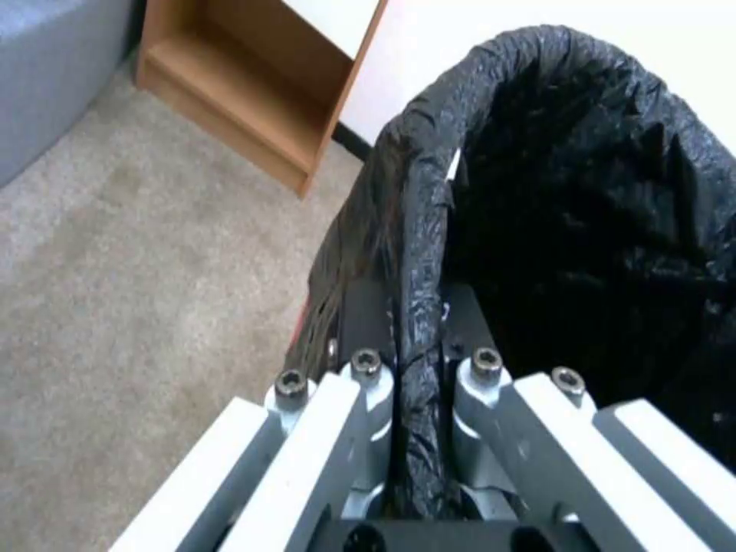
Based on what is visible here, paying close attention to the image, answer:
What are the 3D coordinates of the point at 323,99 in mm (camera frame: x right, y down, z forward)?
(-125, -370, 1066)

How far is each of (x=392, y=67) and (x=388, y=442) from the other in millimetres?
1084

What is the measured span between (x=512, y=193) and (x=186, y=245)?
57.8cm

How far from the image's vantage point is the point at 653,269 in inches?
8.58

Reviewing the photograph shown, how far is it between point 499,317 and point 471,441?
0.621ft

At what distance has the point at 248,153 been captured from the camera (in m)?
0.846

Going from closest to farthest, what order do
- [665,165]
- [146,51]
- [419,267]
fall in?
[419,267]
[665,165]
[146,51]

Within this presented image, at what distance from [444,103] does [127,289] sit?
0.562 m

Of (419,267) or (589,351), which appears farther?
(589,351)

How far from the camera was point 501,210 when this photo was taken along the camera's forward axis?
21.5 cm

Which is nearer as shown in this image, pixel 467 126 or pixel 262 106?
pixel 467 126

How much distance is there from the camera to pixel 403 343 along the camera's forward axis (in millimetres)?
93

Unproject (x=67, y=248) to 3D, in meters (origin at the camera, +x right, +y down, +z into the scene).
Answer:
(-0.419, -0.025, 0.520)

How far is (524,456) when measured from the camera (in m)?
0.072

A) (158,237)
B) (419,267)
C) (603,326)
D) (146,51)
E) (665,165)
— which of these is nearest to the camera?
(419,267)

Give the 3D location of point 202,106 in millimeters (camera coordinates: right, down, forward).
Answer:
(-354, -267, 802)

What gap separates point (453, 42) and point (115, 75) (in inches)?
32.10

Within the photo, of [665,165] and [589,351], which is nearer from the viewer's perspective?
[665,165]

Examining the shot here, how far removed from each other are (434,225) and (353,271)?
38mm

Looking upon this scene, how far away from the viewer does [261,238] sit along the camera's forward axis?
74.7 cm

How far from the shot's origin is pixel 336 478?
0.070 metres

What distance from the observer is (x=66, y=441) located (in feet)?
1.341

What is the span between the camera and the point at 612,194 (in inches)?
8.12
